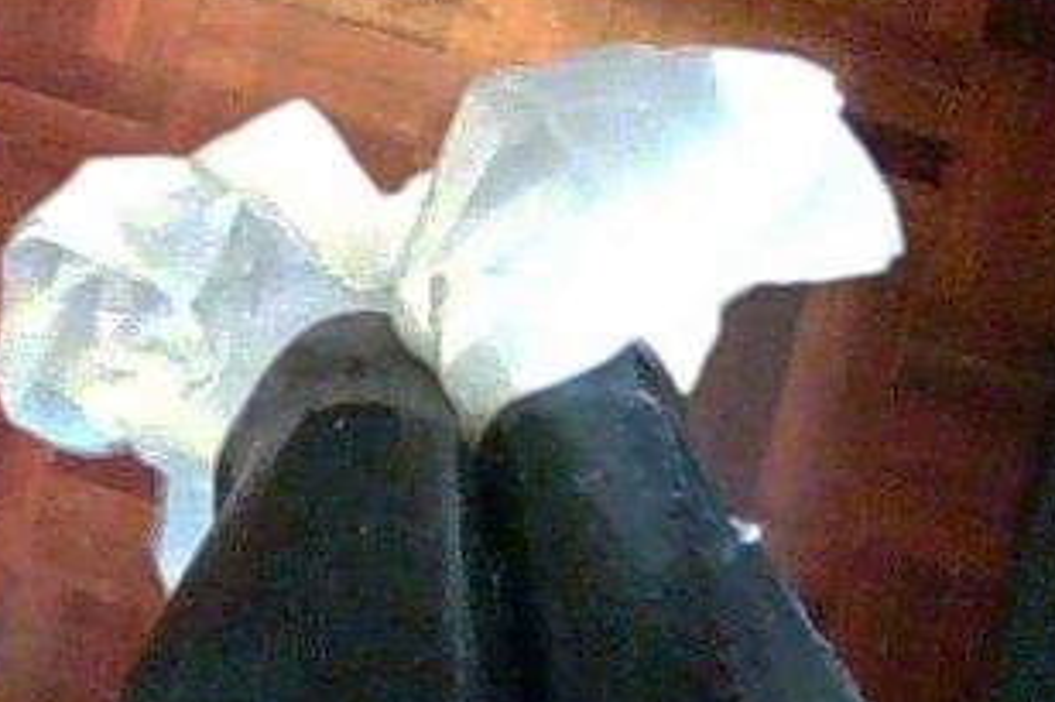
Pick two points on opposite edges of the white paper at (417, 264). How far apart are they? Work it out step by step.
Physical span ≈ 7.2 cm
Endpoints: (12, 419), (841, 103)
Apparent span = √((841 − 12)² + (419 − 103)²) = 887 px
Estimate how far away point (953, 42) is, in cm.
70.2
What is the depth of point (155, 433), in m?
0.109
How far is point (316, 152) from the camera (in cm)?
11.4
